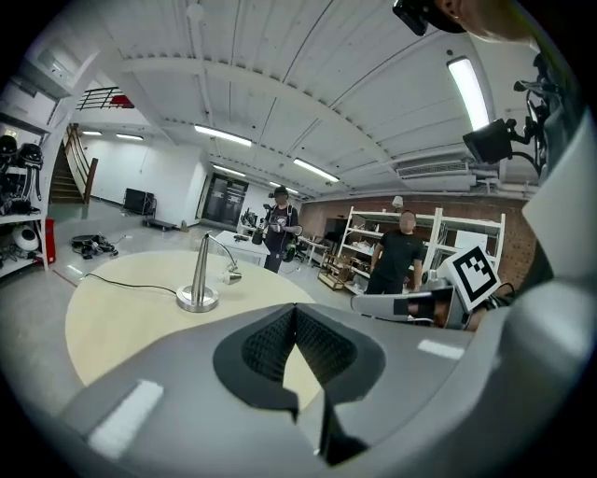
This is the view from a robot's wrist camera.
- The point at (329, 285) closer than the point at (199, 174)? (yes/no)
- yes
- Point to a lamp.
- (198, 280)
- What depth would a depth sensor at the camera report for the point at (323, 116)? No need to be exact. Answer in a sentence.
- The point at (323, 116) has a depth from the camera of 1.6 metres.
